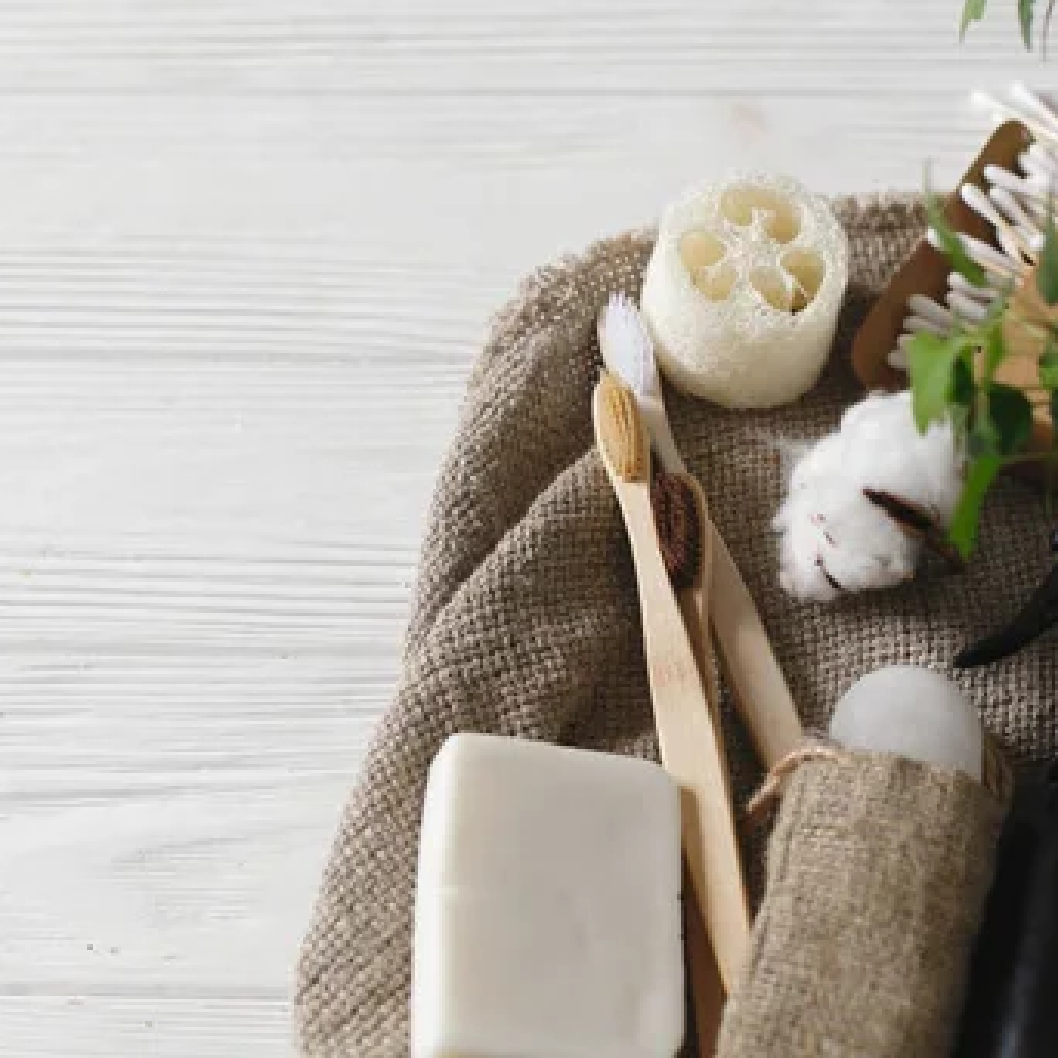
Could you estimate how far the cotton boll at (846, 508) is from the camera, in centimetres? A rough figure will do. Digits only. 90
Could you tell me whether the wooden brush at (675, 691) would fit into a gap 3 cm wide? Yes
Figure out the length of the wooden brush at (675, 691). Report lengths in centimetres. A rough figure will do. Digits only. 16
